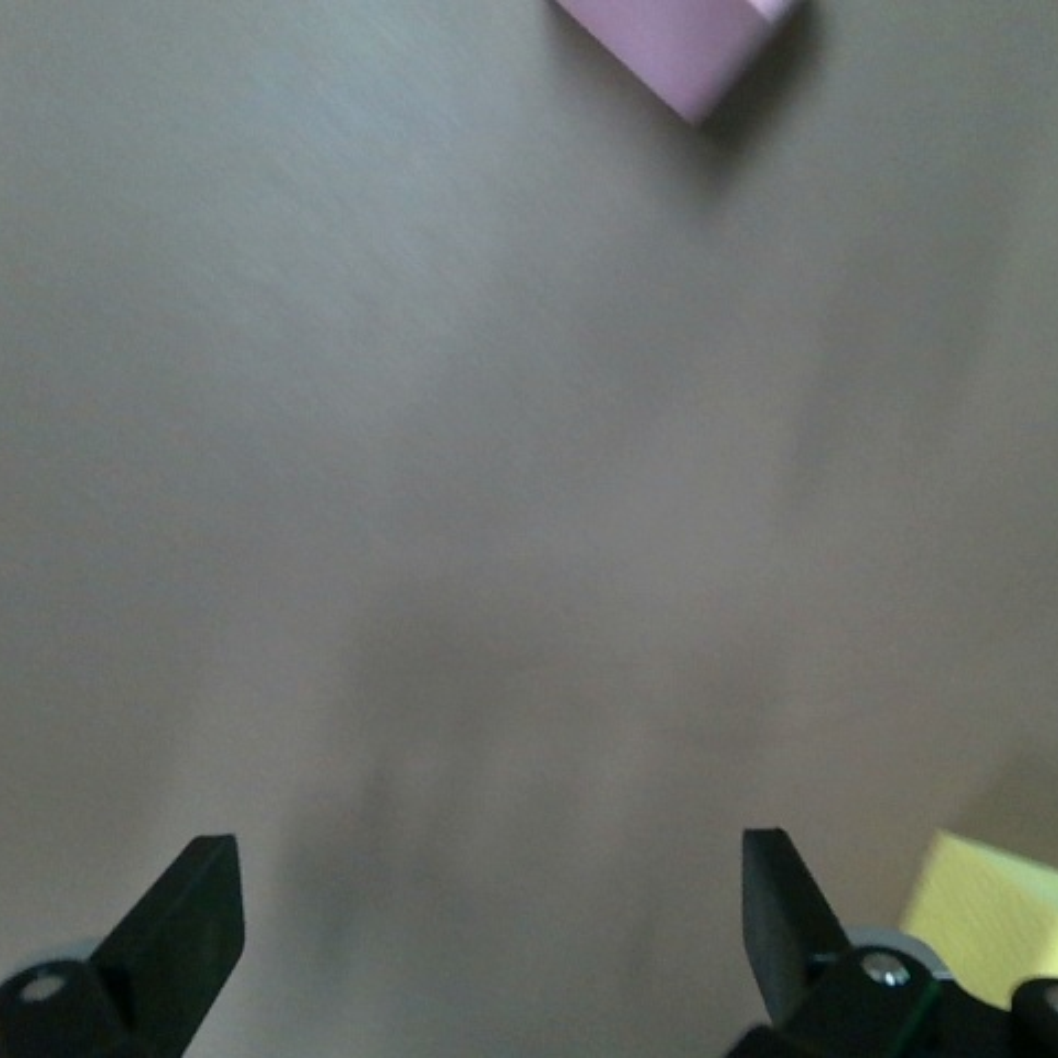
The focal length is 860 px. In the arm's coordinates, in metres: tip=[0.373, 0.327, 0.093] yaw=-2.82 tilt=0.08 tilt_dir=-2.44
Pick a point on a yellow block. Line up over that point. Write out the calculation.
Yellow block: pixel (1008, 920)
Spot straight below the gripper: (485, 698)
Error right in the picture ≈ 0.149 m
Error up in the picture ≈ -0.060 m
Picture right, in the arm's axes = (cos(yaw), sin(yaw)) = (cos(-2.82), sin(-2.82)) = (-0.949, -0.316)
Picture up, in the arm's axes = (-sin(yaw), cos(yaw)) = (0.316, -0.949)
Move = error right · picture right + error up · picture up = 0.149 · (-0.949, -0.316) + (-0.060) · (0.316, -0.949) = (-0.160, 0.010) m
Target = tip + move = (0.373, 0.327) + (-0.160, 0.010) = (0.213, 0.337) m
Length of the move = √((-0.160)² + 0.010²) = 0.160 m
Lined up before the move (within 0.02 m)? 0.160 ≥ 0.02, so no
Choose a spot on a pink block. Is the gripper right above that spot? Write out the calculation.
Pink block: pixel (688, 49)
Spot straight below the gripper: (485, 698)
Error right in the picture ≈ 0.059 m
Error up in the picture ≈ 0.186 m
Picture right, in the arm's axes = (cos(yaw), sin(yaw)) = (cos(-2.82), sin(-2.82)) = (-0.949, -0.316)
Picture up, in the arm's axes = (-sin(yaw), cos(yaw)) = (0.316, -0.949)
Move = error right · picture right + error up · picture up = 0.059 · (-0.949, -0.316) + 0.186 · (0.316, -0.949) = (0.003, -0.195) m
Target = tip + move = (0.373, 0.327) + (0.003, -0.195) = (0.376, 0.132) m
Length of the move = √(0.003² + (-0.195)²) = 0.195 m
Lined up (within 0.02 m)? 0.195 ≥ 0.02, so no
